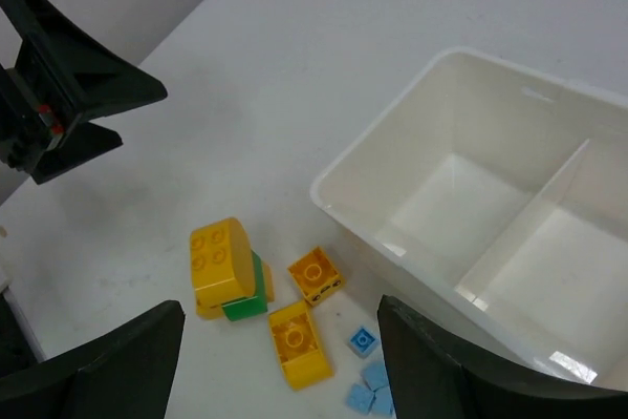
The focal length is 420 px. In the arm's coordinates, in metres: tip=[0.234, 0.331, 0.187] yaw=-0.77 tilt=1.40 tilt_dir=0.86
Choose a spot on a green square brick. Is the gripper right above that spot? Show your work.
Green square brick: at (246, 307)
Going straight down, the gripper lands at: (366, 392)
Gap right in the image ≈ -0.080 m
Gap up in the image ≈ 0.064 m
Image right, in the arm's axes = (cos(yaw), sin(yaw)) = (cos(-0.77), sin(-0.77)) = (0.718, -0.696)
Image up, in the arm's axes = (-sin(yaw), cos(yaw)) = (0.696, 0.718)
Move = gap right × image right + gap up × image up = -0.080 × (0.718, -0.696) + 0.064 × (0.696, 0.718) = (-0.013, 0.102) m
New position = tip + move = (0.234, 0.331) + (-0.013, 0.102) = (0.221, 0.433) m
Length of the move = √((-0.013)² + 0.102²) = 0.103 m
Lined up (within 0.02 m)? 0.103 ≥ 0.02, so no
